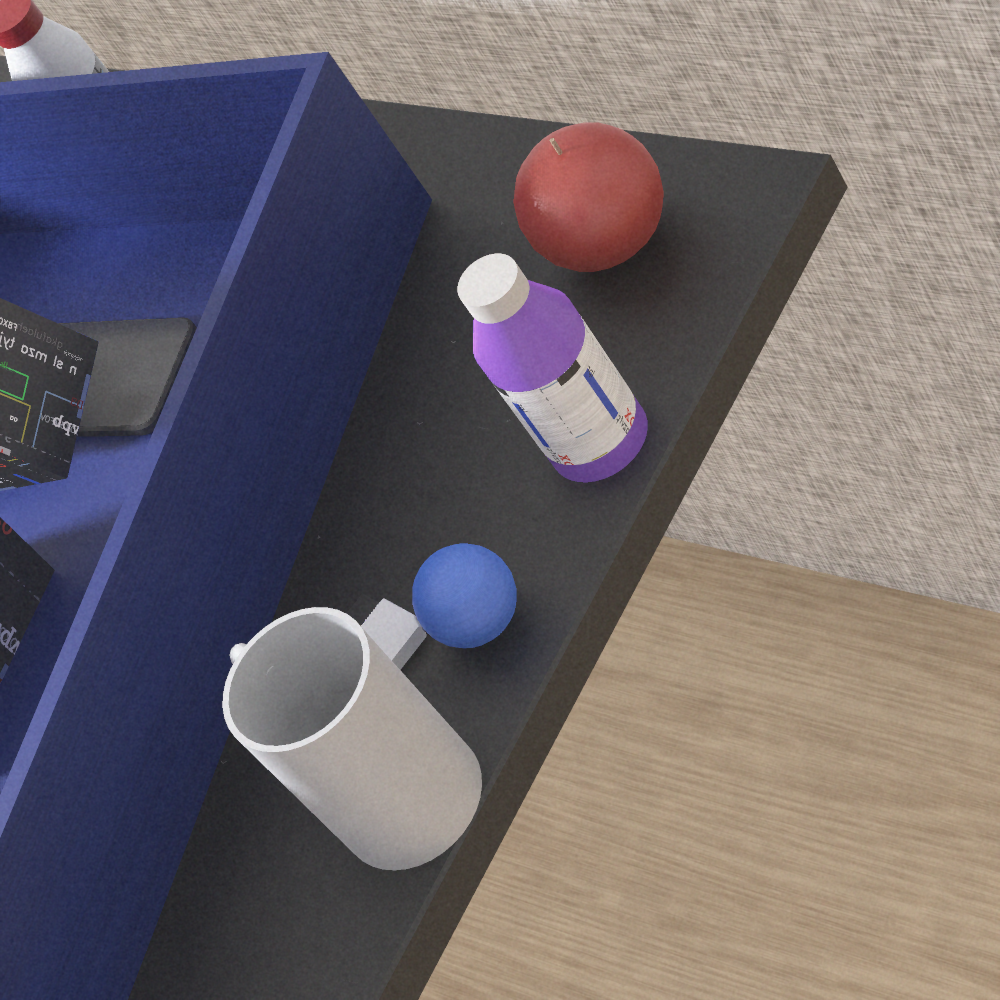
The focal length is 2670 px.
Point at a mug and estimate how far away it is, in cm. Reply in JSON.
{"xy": [365, 757], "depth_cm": 114.0}
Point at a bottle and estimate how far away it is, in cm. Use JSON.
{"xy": [551, 371], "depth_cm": 122.3}
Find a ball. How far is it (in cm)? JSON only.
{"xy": [464, 595], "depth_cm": 122.2}
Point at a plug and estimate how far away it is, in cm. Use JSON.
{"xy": [389, 627], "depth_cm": 127.3}
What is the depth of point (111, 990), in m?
1.220
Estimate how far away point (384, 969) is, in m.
1.177
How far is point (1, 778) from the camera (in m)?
1.341
